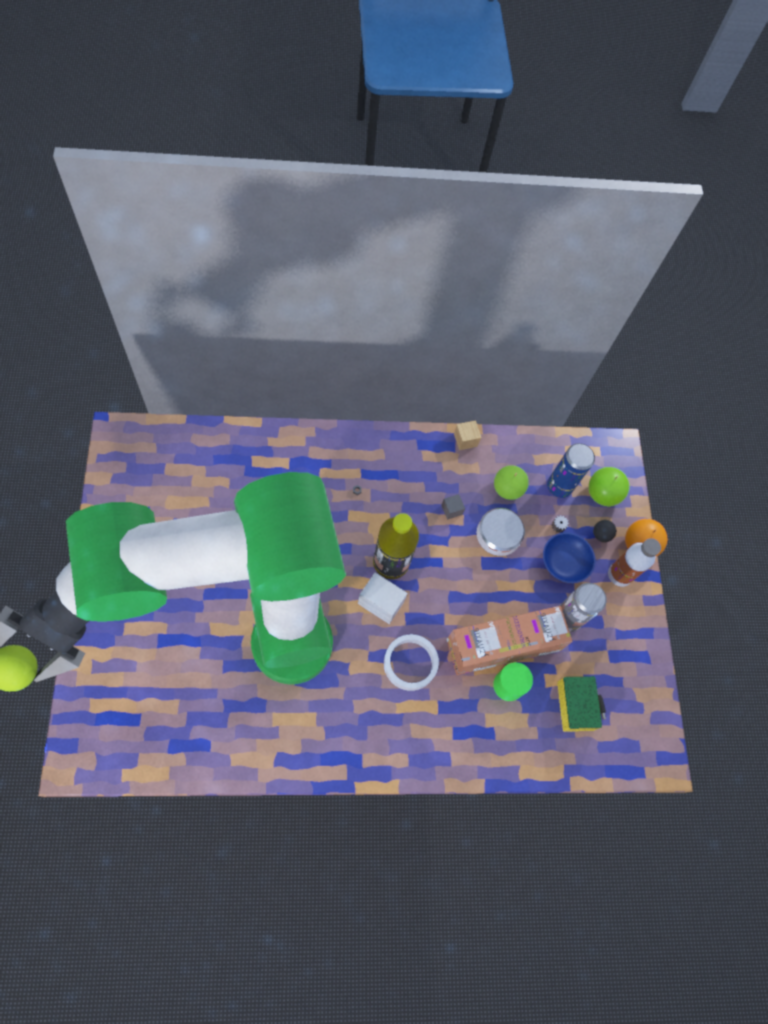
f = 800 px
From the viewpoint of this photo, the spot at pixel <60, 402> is 2.35 metres away.
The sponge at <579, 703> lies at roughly 1.35 metres from the camera.
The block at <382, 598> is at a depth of 1.37 metres.
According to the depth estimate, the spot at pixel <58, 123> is 2.76 metres from the camera.
